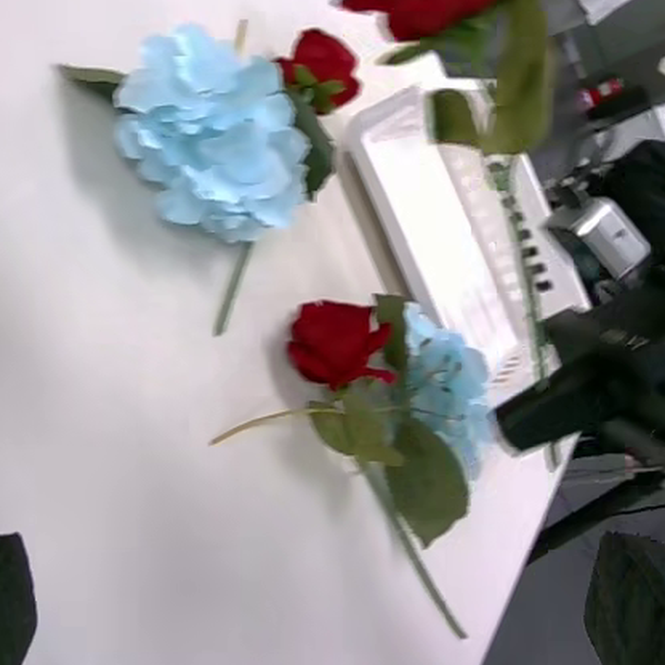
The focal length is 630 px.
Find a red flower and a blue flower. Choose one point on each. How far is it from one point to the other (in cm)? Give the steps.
Red flower: pixel (337, 346), depth ≈ 50.0 cm
Blue flower: pixel (217, 140), depth ≈ 42.9 cm
Difference across the image ≈ 17.5 cm
Depth difference = 50.0 - 42.9 = 7.1 cm
Total distance = sqrt(difference across the image^2 + depth difference^2) = sqrt(17.5^2 + 7.1^2) = 18.9 cm
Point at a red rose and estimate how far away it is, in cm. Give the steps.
Pixel: (329, 69)
Edges: (295, 46), (353, 97)
Size in pixels = sqrt((353 - 295)^2 + (97 - 46)^2) = 77 px
Physical size ≈ 7.8 cm
Distance = focal length * physical size / size in pixels = 630 * 7.8 / 77 = 63.8 cm
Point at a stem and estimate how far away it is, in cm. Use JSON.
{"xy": [221, 322], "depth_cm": 47.9}
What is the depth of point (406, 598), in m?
0.53
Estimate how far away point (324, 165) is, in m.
0.51
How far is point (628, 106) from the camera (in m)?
5.16
